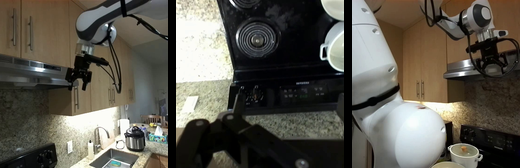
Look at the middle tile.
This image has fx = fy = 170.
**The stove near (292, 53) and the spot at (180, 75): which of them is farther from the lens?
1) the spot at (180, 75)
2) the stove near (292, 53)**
1

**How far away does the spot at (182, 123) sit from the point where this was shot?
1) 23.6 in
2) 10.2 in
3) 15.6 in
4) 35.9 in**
4

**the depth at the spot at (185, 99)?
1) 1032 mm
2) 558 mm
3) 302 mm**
1

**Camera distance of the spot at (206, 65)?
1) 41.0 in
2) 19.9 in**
1

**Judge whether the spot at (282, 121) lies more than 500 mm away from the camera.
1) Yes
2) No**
1

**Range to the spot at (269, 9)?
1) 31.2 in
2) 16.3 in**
1

